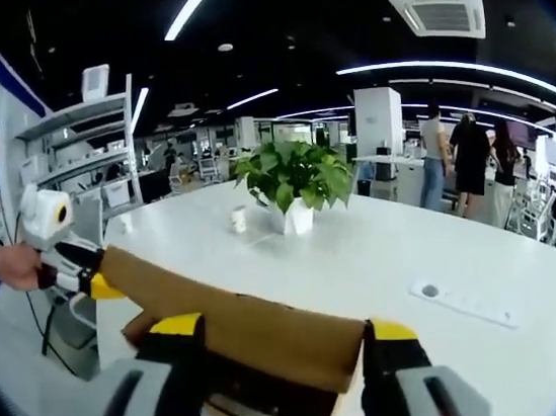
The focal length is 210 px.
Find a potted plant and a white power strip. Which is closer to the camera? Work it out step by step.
Potted plant: at (292, 177), depth ≈ 58.0 cm
White power strip: at (454, 303), depth ≈ 30.4 cm
Depths: 30.4 < 58.0
Closer: white power strip
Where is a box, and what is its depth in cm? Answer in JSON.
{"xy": [284, 359], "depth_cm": 9.2}
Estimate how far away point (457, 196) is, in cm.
211.8
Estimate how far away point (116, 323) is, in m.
0.31
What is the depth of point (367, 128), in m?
4.89
